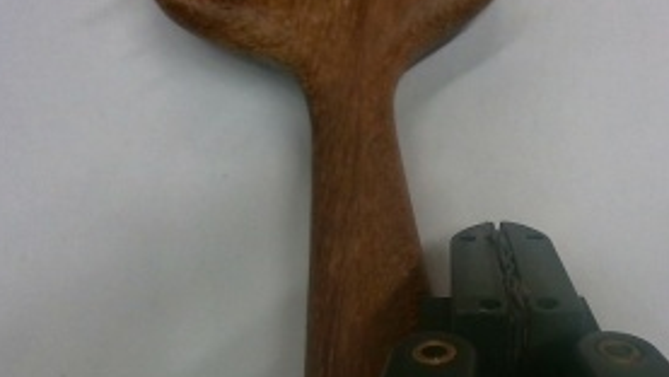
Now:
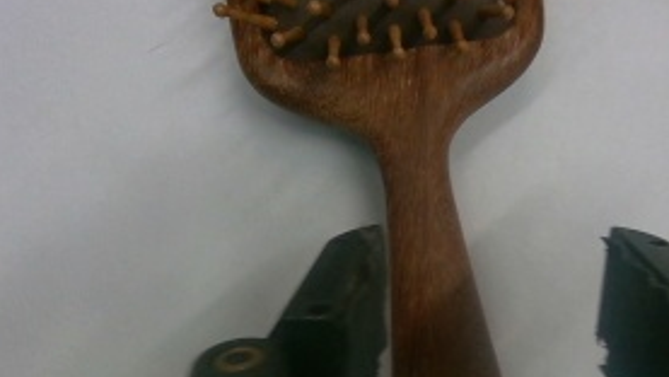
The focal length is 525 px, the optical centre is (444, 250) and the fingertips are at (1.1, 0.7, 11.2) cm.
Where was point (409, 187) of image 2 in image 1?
[338, 121]
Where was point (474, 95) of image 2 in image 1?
[426, 21]
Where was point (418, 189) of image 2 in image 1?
[349, 124]
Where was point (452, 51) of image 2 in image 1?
out of view
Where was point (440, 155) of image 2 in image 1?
[381, 88]
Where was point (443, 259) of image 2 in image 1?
[376, 209]
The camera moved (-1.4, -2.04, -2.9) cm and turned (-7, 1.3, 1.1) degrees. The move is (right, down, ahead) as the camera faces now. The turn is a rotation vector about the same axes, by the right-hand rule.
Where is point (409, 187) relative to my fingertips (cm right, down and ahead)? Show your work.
Match in image 1: (338, 121)
Lens distortion: small
Without the rotation = (338, 121) rotated by (7, -1.3, -1.1) degrees = (318, 52)
Parallax in y = 52 - 187 = -135 px
Pixels from centre = 52 - 250 = -198 px
Depth = (focal length * move down - pixels from centre * move ahead) / parallax = (525 * (-2.04) - (-198) * (-2.9)) / (-135) = (-1071 - 574.2) / (-135) = -1645.2 / (-135) = 12.2 cm
Right of the camera = (x - centre x) * depth / focal length = (409 - 444) * 12.2 / 525 = -0.8 cm
Down from the camera = (y - centre y) * depth / focal length = (187 - 250) * 12.2 / 525 = -1.5 cm
From the fingertips = (right, down, depth) - fingertips = (-0.8, -1.5, 12.2) - (1.1, 0.7, 11.2) = (-1.9, -2.2, 1.0) cm
Is that point where the fingertips would close? maybe
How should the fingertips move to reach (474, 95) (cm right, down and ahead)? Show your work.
Match in image 1: (426, 21)
Lens distortion: small
Without the rotation = (426, 21) rotated by (7, -1.3, -1.1) degrees = (407, -60)
Parallax in y = -60 - 95 = -155 px
Pixels from centre = -60 - 250 = -310 px
Depth = (focal length * move down - pixels from centre * move ahead) / parallax = (525 * (-2.04) - (-310) * (-2.9)) / (-155) = (-1071 - 899) / (-155) = -1970 / (-155) = 12.7 cm
Right of the camera = (x - centre x) * depth / focal length = (474 - 444) * 12.7 / 525 = 0.7 cm
Down from the camera = (y - centre y) * depth / focal length = (95 - 250) * 12.7 / 525 = -3.7 cm
From the fingertips = (right, down, depth) - fingertips = (0.7, -3.7, 12.7) - (1.1, 0.7, 11.2) = (-0.4, -4.4, 1.5) cm
Is that point where the fingertips would close? no
